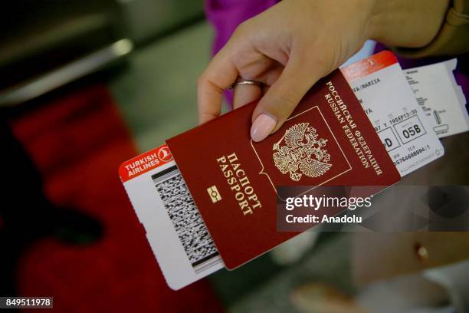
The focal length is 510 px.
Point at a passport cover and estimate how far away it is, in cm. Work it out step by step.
Location: (277, 162)
Edges: (196, 201), (371, 125)
Size in the image = sqrt((371 - 196)**2 + (201 - 125)**2) = 191 px
Real size ~ 12.3 cm
Distance from the camera = focal length * real size / size in the image = 510 * 12.3 / 191 = 32.8 cm
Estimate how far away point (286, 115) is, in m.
0.322
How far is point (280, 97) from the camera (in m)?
0.320
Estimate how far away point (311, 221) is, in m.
0.333
